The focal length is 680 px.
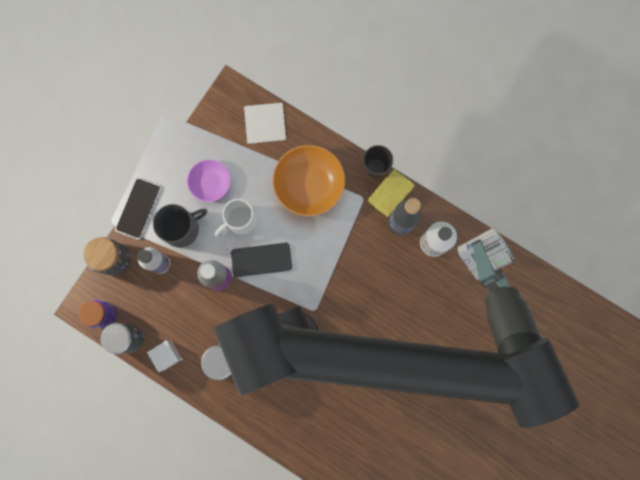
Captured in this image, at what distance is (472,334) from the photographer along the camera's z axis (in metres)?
1.598

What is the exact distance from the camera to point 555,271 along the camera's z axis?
1619mm

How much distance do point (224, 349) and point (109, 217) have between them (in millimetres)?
1670

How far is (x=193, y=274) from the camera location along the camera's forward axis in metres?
1.618

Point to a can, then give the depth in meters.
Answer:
[215, 363], 1.480 meters

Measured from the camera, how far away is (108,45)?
262.3 centimetres

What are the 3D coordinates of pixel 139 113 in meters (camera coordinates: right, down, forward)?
(-0.688, -0.482, 2.585)

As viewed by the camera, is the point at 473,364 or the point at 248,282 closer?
the point at 473,364

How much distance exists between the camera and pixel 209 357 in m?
1.482

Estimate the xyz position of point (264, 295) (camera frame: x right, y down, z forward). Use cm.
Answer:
(-13.2, 13.2, 161.1)

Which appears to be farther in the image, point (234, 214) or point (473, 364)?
point (234, 214)

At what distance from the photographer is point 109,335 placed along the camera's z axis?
147.7cm

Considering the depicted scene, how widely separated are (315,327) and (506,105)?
1442mm

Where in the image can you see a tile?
(264, 123)

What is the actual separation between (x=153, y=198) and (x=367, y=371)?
2.743 ft

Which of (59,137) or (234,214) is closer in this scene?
(234,214)

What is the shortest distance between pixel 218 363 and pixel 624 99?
6.396 feet

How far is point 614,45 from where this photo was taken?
8.601ft

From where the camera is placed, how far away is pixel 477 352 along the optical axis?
3.445 ft
